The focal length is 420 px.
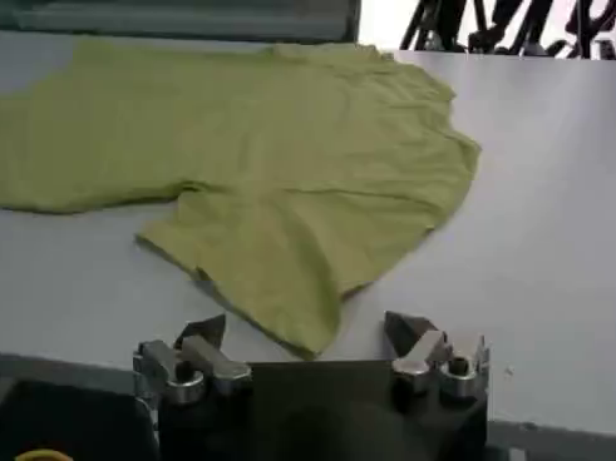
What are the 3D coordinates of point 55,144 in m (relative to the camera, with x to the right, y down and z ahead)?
(-0.235, -0.080, 0.382)

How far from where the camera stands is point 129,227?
29.1 cm

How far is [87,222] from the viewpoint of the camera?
29.6 centimetres

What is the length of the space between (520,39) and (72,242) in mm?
1222

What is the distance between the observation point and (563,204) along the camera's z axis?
326mm

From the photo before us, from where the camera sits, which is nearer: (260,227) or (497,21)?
(260,227)

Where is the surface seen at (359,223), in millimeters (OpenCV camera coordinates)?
(36, -5, 295)

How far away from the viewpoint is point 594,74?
0.577 metres

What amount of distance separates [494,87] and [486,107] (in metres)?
0.074

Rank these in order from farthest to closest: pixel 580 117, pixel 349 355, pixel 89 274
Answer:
pixel 580 117 → pixel 89 274 → pixel 349 355

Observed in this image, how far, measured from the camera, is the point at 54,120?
1.389 ft

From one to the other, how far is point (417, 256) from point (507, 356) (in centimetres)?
8.3

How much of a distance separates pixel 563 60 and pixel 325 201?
0.530m

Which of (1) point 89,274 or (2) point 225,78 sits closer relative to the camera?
(1) point 89,274

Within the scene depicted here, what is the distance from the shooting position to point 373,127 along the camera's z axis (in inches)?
16.80

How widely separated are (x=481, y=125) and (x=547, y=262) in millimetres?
209

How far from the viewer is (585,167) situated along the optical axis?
373mm

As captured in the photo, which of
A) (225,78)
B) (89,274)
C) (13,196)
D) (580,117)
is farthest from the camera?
(225,78)

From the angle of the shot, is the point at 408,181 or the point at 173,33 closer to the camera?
the point at 408,181

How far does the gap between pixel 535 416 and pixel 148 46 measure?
67.0 centimetres

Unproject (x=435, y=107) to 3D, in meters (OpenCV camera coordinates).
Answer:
(0.141, -0.136, 0.465)

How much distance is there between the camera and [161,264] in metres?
0.263

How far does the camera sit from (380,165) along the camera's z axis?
0.357m
